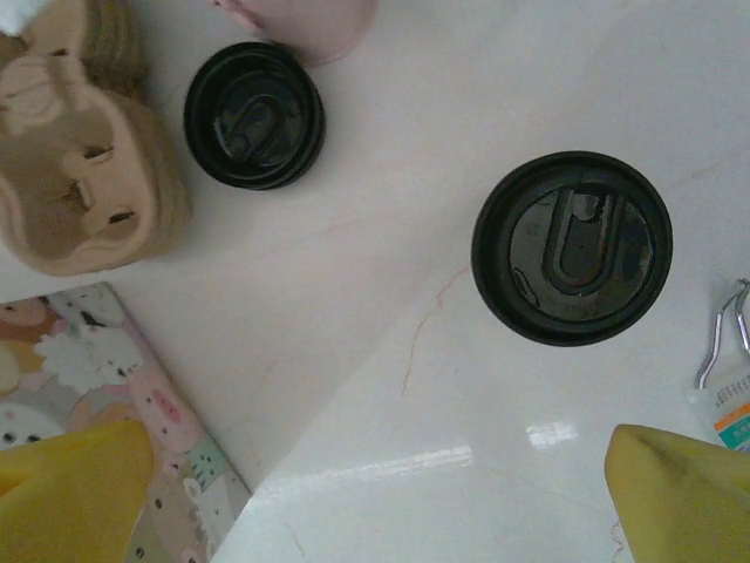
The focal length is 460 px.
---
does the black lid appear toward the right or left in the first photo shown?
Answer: right
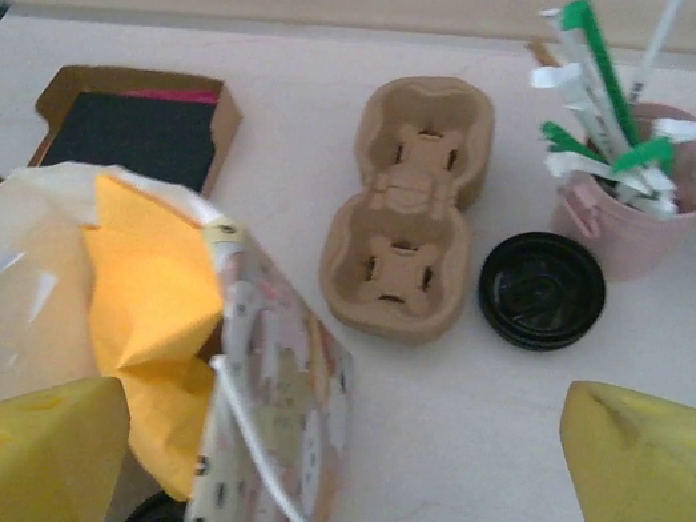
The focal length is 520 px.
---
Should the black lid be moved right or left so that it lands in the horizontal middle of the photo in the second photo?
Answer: left
